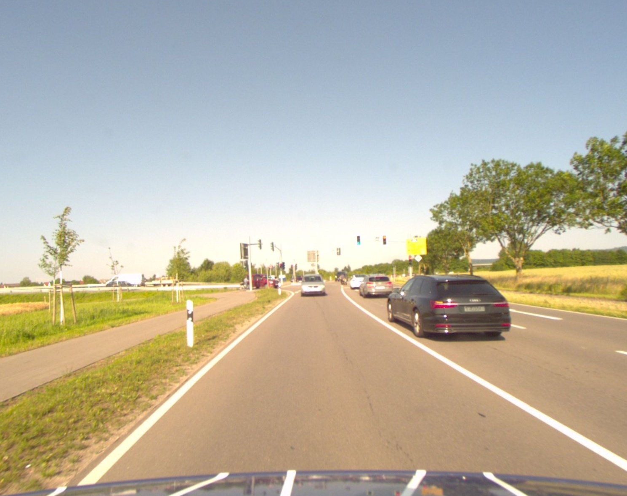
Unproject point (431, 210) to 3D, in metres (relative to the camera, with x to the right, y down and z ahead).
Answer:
(15.99, -4.99, 54.99)

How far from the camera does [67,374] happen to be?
7.22m

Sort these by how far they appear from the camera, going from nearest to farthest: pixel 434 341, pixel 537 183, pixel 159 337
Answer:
pixel 434 341, pixel 159 337, pixel 537 183

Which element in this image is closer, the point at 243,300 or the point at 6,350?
the point at 6,350

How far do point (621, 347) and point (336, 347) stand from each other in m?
5.90

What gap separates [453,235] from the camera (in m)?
55.6

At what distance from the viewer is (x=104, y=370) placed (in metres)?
7.45

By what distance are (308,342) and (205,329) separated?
4.15 meters

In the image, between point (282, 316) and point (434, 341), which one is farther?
point (282, 316)

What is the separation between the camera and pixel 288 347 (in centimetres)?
864

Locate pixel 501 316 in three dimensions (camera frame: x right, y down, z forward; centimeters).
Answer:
(360, 135, 756)

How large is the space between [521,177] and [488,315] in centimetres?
3292

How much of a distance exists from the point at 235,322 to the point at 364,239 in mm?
35366

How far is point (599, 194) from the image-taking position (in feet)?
88.2

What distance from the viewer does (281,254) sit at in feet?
188

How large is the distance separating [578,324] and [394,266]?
57630 mm

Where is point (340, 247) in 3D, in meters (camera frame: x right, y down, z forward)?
(4.51, 0.16, 71.05)

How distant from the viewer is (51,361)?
869cm

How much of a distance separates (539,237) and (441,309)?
113 feet

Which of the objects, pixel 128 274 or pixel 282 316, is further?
pixel 128 274

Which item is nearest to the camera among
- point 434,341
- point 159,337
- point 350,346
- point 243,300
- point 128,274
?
point 434,341

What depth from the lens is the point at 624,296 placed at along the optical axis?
915 inches

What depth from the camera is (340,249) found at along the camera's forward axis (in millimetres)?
71065
